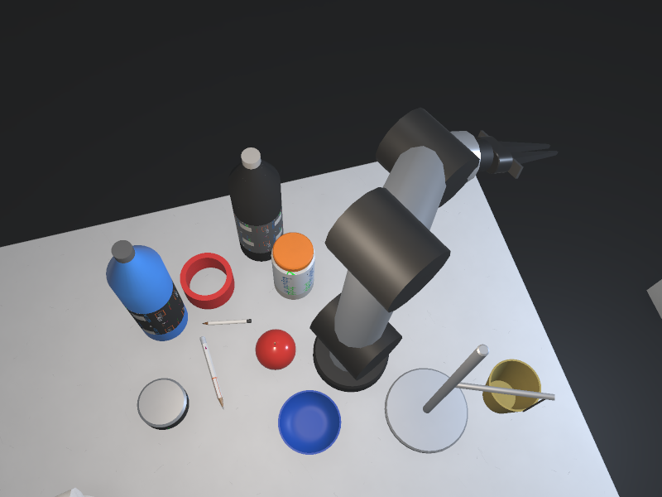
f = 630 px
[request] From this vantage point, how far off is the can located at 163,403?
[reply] 1084 millimetres.
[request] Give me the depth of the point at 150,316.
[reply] 1038 millimetres.
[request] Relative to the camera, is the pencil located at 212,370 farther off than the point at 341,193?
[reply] No.
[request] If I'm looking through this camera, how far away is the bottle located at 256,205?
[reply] 1034 millimetres.
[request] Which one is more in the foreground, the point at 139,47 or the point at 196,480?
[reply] The point at 196,480.
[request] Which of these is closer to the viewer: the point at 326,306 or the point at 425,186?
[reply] The point at 425,186.
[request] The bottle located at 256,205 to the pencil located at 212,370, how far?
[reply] 324 millimetres.
